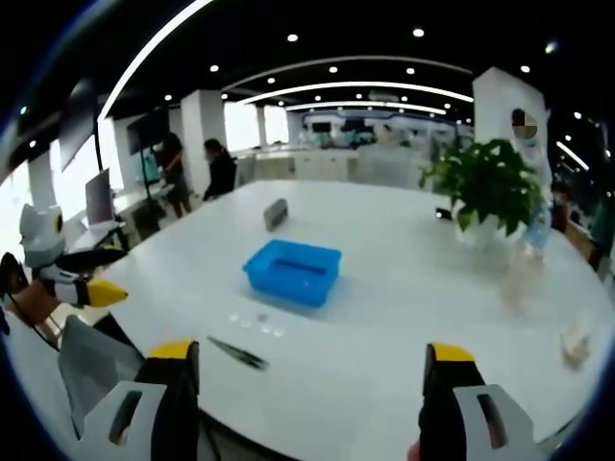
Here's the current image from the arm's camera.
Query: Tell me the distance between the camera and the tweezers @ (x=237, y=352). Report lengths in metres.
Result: 0.273 m
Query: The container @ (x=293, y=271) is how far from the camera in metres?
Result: 0.449 m
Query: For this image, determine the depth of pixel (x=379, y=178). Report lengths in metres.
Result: 1.674 m
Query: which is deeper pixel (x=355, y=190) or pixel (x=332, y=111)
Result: pixel (x=332, y=111)
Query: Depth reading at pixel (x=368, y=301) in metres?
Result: 0.362 m
